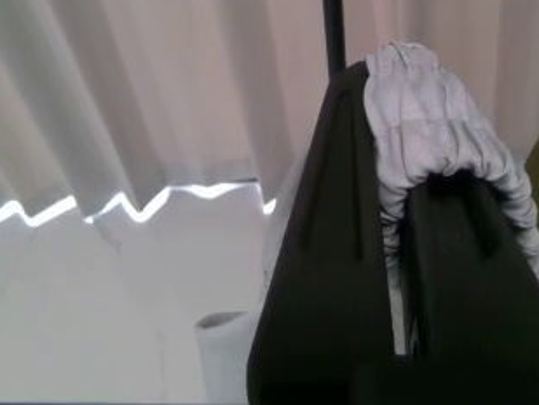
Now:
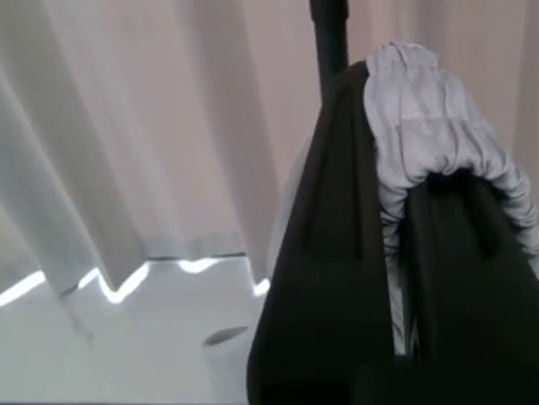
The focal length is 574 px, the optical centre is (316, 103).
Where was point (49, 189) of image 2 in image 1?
[81, 116]
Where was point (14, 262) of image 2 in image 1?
[48, 187]
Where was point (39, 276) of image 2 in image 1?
[70, 201]
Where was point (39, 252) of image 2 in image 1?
[70, 177]
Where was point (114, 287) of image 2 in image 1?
[139, 207]
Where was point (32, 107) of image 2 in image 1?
[69, 38]
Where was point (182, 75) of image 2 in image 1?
[201, 10]
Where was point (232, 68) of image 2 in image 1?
[246, 5]
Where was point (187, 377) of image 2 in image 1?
[204, 282]
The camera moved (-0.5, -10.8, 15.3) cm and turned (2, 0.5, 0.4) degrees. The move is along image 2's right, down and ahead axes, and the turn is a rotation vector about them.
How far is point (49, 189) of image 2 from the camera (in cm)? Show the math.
Same point in image 1: (81, 116)
Lens distortion: small
Corrected for the turn = (81, 116) rotated by (-2, -0.5, -0.4) degrees = (75, 138)
Disparity in y = 138 - 189 = -51 px
Pixels from centre = 138 - 103 = 35 px
Depth = (focal length * move down - pixels from centre * move ahead) / disparity = (574 * (-10.8) - 35 * 15.3) / (-51) = (-6199.2 - 535.5) / (-51) = -6734.7 / (-51) = 132.1 cm
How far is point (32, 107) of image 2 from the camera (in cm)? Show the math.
Same point in image 1: (69, 38)
Lens distortion: small
Corrected for the turn = (69, 38) rotated by (-2, -0.5, -0.4) degrees = (63, 60)
Disparity in y = 60 - 107 = -47 px
Pixels from centre = 60 - 103 = -43 px
Depth = (focal length * move down - pixels from centre * move ahead) / disparity = (574 * (-10.8) - (-43) * 15.3) / (-47) = (-6199.2 - (-657.9)) / (-47) = -5541.3 / (-47) = 117.9 cm
